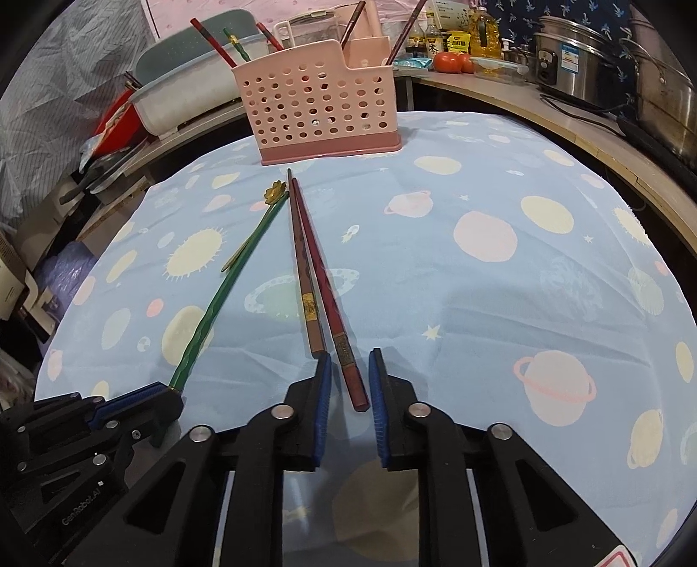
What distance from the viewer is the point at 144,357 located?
15.0cm

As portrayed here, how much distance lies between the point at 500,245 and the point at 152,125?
0.816 meters

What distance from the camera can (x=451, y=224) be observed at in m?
0.182

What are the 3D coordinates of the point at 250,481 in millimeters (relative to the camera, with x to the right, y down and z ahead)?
(-24, 45, 50)

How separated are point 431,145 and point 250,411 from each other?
1.048 ft

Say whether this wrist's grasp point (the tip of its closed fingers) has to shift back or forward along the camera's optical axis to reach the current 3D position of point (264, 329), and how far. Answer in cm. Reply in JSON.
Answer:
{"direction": "forward", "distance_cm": 2.1}

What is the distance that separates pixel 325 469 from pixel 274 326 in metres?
0.085

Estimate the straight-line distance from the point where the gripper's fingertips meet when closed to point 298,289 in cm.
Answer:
6.3

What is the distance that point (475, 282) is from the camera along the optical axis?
14.7 cm

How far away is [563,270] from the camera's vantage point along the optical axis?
0.140 meters

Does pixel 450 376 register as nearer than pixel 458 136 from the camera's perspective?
Yes

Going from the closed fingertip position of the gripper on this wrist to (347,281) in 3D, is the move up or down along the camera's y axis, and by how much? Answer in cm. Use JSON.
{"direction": "up", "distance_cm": 4.4}

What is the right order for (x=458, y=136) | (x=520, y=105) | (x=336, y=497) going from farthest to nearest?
(x=520, y=105), (x=458, y=136), (x=336, y=497)

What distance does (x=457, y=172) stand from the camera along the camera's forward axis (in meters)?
0.229

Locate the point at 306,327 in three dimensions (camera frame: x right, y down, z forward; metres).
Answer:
(-0.023, 0.018, 0.143)

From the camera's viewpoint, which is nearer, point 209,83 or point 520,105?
point 520,105

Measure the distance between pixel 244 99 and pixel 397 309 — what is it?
1.015ft

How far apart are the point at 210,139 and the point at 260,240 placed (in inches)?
20.90

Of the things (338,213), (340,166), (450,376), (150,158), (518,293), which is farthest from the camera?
(150,158)

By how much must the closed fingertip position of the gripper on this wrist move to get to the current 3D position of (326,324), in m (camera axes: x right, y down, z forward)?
(-0.014, -0.020, 0.017)

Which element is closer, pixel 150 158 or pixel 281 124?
pixel 281 124

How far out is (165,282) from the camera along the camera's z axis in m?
0.198

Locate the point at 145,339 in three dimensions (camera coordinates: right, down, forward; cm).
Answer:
(-15.7, 3.5, 16.1)

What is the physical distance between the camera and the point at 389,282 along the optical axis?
6.20 inches

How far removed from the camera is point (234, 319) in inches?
6.25

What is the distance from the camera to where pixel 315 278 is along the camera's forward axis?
169mm

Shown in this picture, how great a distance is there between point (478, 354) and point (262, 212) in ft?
0.699
